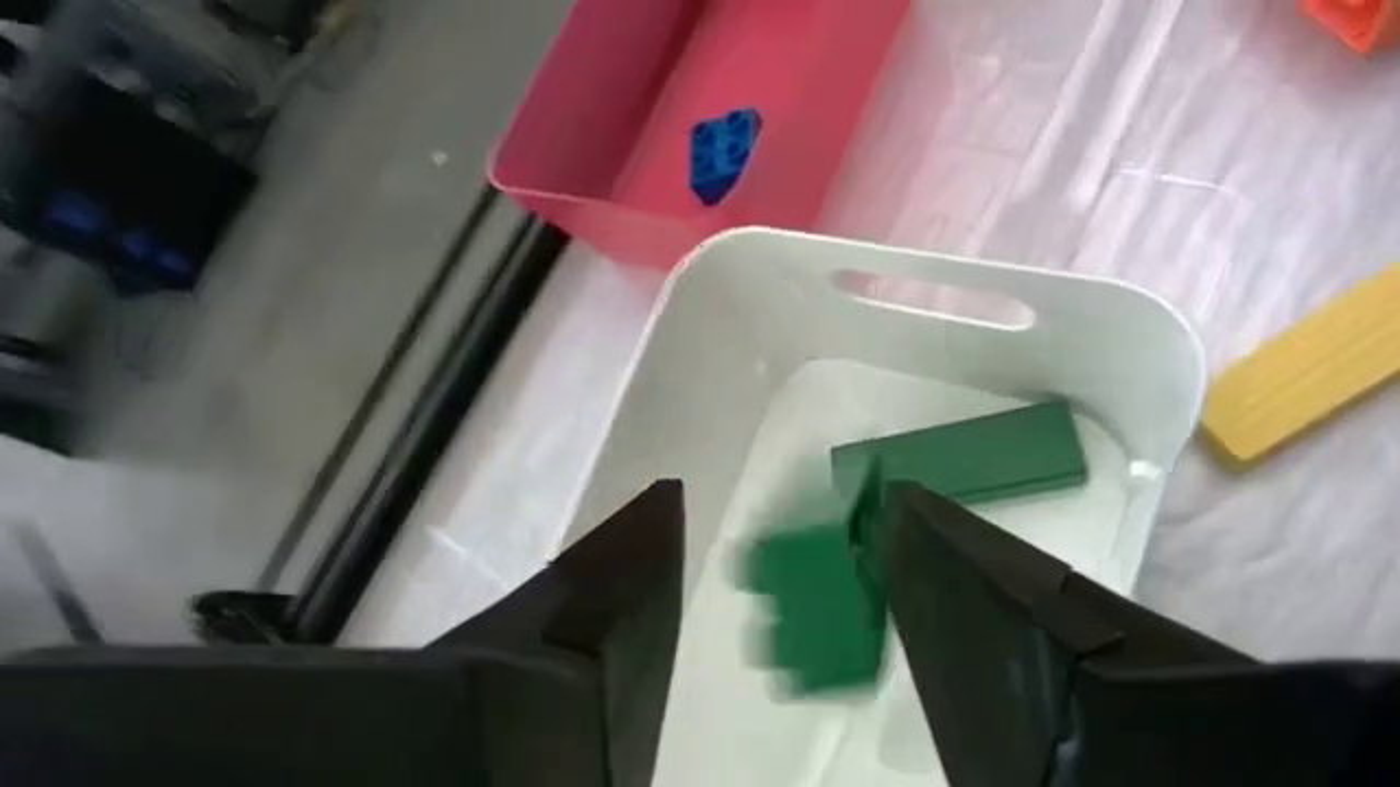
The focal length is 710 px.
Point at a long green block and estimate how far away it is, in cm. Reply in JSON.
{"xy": [963, 453], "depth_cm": 22.3}
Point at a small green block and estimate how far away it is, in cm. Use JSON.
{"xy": [812, 611], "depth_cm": 20.2}
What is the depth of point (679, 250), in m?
0.281
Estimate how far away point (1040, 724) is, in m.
0.063
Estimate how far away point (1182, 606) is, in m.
0.199
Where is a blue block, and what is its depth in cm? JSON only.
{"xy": [727, 154], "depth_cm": 30.3}
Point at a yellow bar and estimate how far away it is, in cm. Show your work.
Pixel: (1313, 372)
Edges: (1289, 329), (1340, 413)
Apparent size = sqrt((1340 - 1289)^2 + (413 - 329)^2) = 98 px
Real size: about 2.6 cm
Depth = focal length * real size / apparent size = 710 * 2.6 / 98 = 18.8 cm
